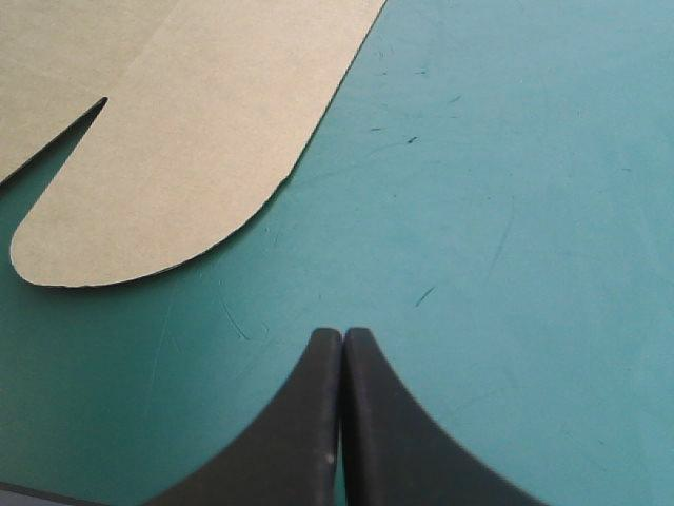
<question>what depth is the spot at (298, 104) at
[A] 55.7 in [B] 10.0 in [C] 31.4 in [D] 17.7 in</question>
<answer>[B] 10.0 in</answer>
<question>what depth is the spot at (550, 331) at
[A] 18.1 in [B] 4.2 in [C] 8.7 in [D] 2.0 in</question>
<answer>[C] 8.7 in</answer>
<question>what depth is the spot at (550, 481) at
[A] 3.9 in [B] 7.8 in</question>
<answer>[B] 7.8 in</answer>
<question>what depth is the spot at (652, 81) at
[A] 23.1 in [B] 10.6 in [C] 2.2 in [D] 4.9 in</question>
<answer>[B] 10.6 in</answer>
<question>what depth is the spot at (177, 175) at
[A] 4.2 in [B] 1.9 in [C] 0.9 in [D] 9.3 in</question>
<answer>[D] 9.3 in</answer>
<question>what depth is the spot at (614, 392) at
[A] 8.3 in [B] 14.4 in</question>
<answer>[A] 8.3 in</answer>
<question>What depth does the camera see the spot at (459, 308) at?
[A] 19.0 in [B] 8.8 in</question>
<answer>[B] 8.8 in</answer>
